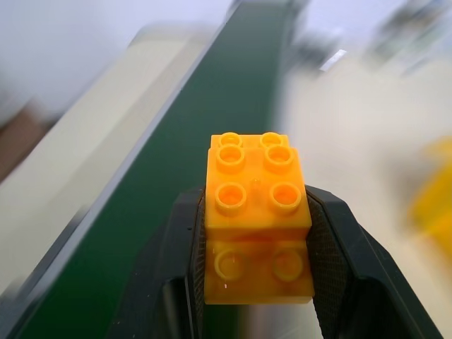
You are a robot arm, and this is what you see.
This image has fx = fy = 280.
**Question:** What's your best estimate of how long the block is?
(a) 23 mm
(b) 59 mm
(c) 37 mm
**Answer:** b

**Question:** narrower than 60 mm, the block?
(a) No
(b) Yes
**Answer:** b

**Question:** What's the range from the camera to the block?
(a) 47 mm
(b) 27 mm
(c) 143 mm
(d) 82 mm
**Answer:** d

